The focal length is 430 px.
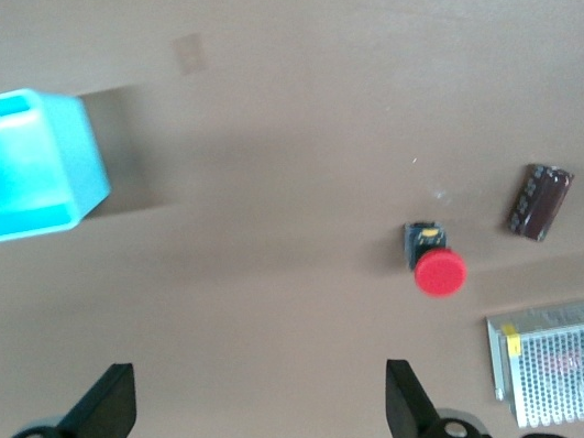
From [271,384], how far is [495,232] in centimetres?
27.4

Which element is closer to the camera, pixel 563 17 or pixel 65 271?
pixel 563 17

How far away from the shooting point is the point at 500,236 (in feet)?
1.276

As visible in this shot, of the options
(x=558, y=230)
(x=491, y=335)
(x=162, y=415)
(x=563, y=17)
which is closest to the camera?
(x=563, y=17)

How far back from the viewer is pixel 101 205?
1.328ft

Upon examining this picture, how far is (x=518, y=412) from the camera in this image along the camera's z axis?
1.323 ft

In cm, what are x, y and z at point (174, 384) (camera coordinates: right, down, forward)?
(-12.8, 18.0, 46.5)

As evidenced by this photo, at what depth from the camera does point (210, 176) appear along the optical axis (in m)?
0.389

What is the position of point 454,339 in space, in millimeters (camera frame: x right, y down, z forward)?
(162, 120, 426)

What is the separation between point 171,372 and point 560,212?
416mm

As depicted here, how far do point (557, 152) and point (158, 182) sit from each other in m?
0.352

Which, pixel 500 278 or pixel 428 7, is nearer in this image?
pixel 428 7

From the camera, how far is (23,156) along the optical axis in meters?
0.395

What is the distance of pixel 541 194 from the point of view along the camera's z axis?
1.160 feet

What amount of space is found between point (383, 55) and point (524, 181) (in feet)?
0.541

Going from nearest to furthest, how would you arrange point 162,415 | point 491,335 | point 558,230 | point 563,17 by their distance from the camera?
point 563,17 < point 558,230 < point 491,335 < point 162,415

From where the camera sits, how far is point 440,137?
1.195ft

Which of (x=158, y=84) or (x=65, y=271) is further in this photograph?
(x=65, y=271)

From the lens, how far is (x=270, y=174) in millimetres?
384

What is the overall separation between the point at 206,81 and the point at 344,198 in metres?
0.159

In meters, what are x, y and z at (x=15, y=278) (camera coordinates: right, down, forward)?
(-0.285, 0.062, 0.437)

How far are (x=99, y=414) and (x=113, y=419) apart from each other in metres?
0.011

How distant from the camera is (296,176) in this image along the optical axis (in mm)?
383
